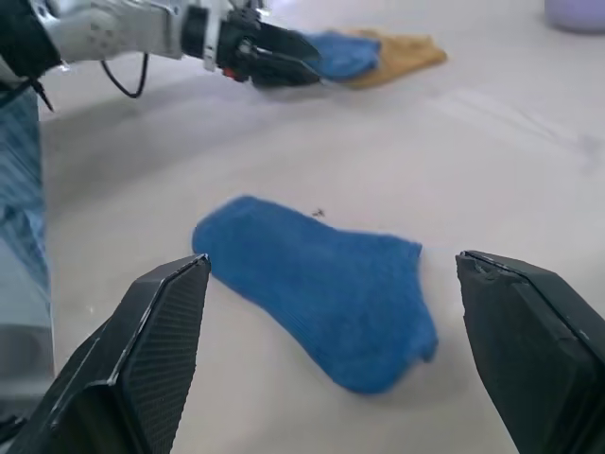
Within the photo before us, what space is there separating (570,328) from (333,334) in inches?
5.26

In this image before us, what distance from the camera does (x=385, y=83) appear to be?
0.395 m

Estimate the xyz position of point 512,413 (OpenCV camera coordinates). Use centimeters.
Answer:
(4.2, 3.7, 7.3)

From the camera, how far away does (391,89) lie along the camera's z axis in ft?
1.262

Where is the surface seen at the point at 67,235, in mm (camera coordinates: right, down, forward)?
(-172, 7, 276)

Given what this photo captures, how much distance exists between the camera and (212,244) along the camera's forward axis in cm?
24.7

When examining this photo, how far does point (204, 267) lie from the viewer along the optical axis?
0.100 metres

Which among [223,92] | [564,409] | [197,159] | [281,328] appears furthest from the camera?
[223,92]

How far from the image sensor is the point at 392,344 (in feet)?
0.580

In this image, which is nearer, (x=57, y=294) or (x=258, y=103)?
(x=57, y=294)

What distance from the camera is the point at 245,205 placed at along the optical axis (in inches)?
10.46

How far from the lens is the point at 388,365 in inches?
6.70

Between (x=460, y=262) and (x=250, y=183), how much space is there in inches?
8.46

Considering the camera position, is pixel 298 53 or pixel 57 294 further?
pixel 298 53

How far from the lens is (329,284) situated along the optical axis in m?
0.208

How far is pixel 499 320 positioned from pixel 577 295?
15 mm

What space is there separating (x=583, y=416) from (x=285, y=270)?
0.562ft

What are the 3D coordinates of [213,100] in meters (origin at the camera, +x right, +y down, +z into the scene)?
(-0.094, -0.141, 0.414)

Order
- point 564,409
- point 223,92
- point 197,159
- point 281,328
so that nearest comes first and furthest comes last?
point 564,409 → point 281,328 → point 197,159 → point 223,92

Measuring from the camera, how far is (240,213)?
0.856 feet

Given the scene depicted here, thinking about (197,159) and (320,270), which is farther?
(197,159)

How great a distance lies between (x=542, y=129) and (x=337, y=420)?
11.27 inches

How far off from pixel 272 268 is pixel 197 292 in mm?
133
